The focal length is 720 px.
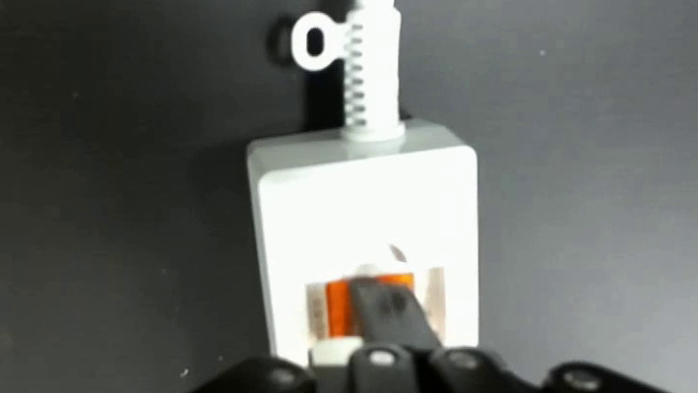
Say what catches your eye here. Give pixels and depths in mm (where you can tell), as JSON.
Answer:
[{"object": "thick white cable", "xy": [373, 73]}, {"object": "white adapter", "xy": [362, 211], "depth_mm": 164}, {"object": "orange big switch", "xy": [338, 310], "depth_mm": 169}]

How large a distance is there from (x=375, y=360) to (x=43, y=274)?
0.352 feet

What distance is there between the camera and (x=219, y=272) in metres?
0.198

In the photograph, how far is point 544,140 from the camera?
0.208 m

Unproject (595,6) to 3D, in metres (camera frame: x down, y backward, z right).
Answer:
(-0.048, -0.201, 0.062)

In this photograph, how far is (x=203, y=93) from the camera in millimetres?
184

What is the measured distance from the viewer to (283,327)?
0.168 metres

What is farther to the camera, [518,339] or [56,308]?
[518,339]

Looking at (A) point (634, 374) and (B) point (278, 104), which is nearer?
(B) point (278, 104)

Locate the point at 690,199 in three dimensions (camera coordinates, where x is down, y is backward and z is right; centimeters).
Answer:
(0.1, -22.3, 9.7)

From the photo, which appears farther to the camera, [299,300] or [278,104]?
[278,104]

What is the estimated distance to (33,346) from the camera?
193 mm

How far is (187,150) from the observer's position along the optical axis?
187 millimetres

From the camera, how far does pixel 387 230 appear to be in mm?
167

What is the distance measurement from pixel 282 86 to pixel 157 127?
0.112ft

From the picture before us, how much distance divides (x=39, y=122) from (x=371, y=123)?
3.30 inches

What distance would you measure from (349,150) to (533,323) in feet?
0.304

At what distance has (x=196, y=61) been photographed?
0.182 metres
